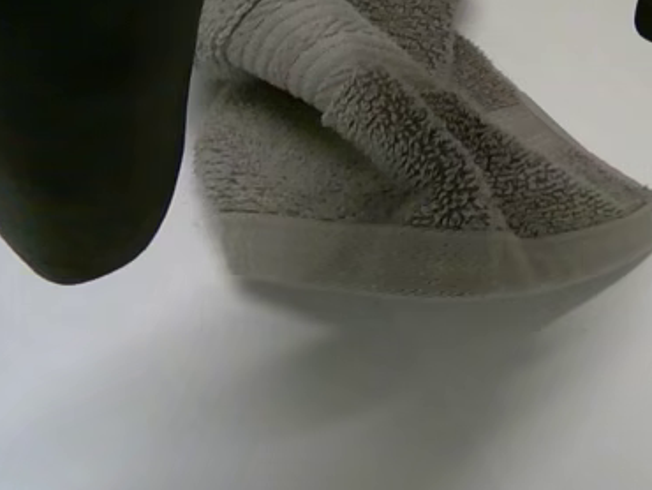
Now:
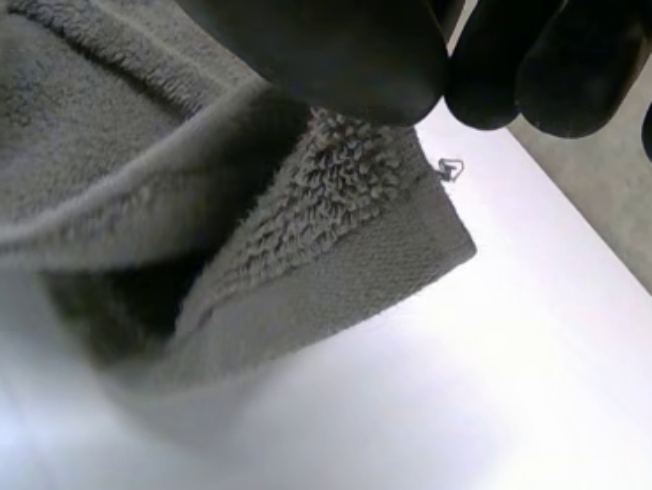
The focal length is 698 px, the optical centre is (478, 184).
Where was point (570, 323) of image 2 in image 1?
out of view
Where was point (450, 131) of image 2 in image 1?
out of view
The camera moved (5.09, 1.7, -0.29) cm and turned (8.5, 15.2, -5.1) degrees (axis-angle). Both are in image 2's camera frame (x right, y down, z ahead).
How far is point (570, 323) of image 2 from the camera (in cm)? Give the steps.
Match in image 1: out of view, so can't triangulate
Depth ~ 52.2 cm
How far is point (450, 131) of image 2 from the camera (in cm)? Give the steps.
Match in image 1: out of view, so can't triangulate
Depth ~ 62.6 cm
